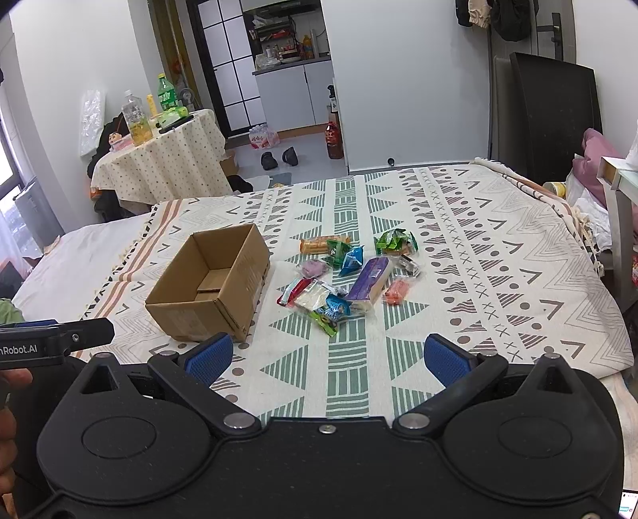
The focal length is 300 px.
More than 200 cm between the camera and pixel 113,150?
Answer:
No
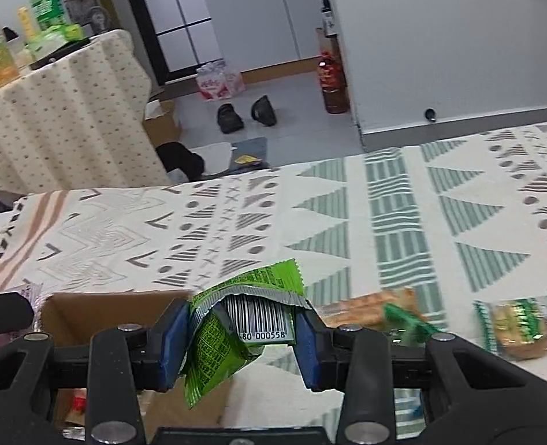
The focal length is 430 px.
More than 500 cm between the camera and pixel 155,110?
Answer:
No
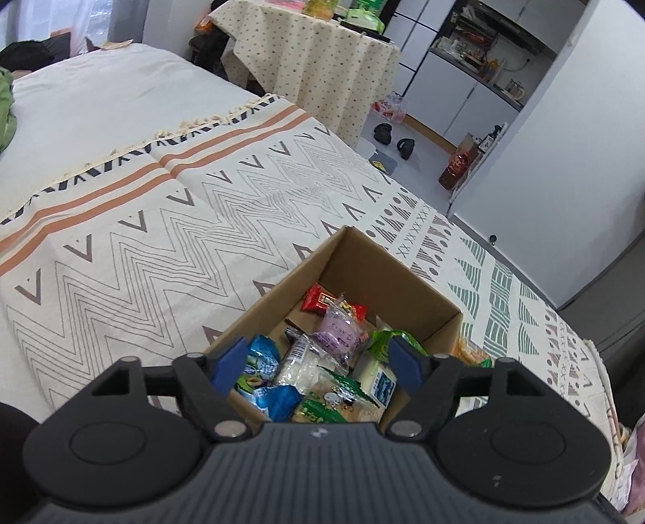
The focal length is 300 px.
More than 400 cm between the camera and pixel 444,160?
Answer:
No
